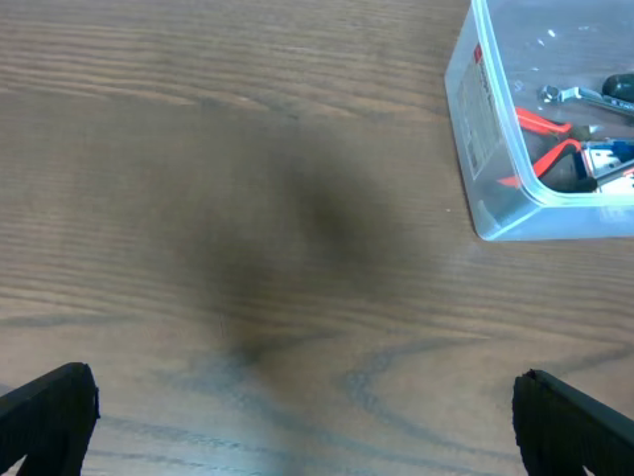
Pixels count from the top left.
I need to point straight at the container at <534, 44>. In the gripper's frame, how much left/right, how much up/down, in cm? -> It's 21.4cm to the right and 6.0cm up in the gripper's frame.
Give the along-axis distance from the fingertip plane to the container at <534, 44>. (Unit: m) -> Still 0.369m.
